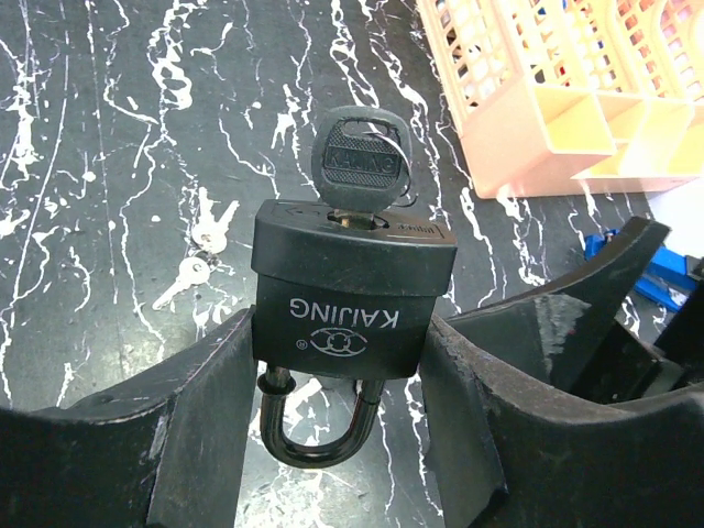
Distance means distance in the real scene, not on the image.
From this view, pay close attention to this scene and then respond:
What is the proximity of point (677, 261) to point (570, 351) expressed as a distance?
0.317 metres

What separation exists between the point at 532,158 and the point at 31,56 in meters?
0.374

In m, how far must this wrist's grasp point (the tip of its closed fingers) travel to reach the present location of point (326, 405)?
0.167

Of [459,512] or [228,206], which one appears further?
[228,206]

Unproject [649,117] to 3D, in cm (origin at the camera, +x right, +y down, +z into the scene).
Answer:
(32.3, -15.8, 45.0)

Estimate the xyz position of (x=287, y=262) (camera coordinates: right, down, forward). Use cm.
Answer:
(-1.5, -0.1, 11.5)

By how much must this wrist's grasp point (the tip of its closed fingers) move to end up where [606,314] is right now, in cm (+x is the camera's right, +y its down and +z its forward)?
(13.0, 0.4, 5.9)

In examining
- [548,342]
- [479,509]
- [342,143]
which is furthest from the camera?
[548,342]

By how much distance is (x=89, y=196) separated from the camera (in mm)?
275

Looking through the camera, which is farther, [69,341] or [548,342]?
[69,341]

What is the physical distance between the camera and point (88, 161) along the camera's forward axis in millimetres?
281

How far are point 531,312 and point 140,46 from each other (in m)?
0.326

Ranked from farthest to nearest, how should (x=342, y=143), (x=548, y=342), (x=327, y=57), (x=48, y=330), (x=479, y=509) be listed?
(x=327, y=57)
(x=48, y=330)
(x=548, y=342)
(x=342, y=143)
(x=479, y=509)

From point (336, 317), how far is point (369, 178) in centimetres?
3.9

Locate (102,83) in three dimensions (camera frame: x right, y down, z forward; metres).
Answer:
(-0.169, -0.129, 0.299)

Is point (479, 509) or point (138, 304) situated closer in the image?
point (479, 509)

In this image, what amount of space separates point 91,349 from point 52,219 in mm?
84

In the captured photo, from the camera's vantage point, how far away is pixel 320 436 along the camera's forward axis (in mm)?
290

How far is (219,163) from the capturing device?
0.317 meters

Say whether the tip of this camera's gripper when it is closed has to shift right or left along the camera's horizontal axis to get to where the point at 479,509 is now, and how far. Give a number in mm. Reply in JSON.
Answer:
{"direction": "right", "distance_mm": 27}

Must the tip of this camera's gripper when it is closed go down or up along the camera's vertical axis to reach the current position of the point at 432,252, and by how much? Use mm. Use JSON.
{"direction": "up", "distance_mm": 23}

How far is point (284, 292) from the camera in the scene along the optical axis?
0.392ft

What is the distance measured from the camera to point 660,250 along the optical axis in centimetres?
43.5

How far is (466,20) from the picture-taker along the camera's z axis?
1.327 ft

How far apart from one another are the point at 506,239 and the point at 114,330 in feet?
1.111

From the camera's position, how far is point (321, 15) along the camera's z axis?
40.1cm

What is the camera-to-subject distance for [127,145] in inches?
11.55
